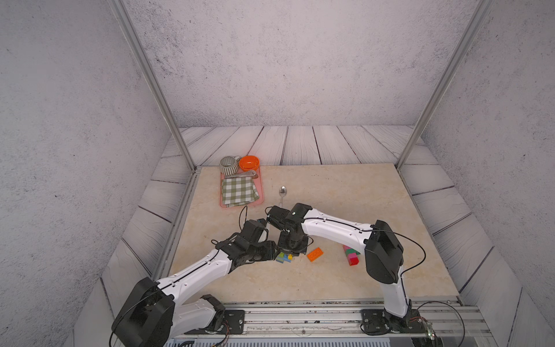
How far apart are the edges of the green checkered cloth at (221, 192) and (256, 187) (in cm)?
17.5
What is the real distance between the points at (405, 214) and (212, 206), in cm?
93.2
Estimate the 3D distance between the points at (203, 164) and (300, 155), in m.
0.565
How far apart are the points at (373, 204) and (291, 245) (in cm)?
55.1
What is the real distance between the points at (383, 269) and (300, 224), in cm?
22.2
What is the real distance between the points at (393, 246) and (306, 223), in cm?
21.4
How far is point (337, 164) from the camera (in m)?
1.266
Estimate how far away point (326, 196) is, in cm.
110.4
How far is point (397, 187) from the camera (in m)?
1.155
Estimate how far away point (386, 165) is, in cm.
125.4
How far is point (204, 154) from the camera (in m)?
1.212
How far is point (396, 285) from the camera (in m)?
0.537
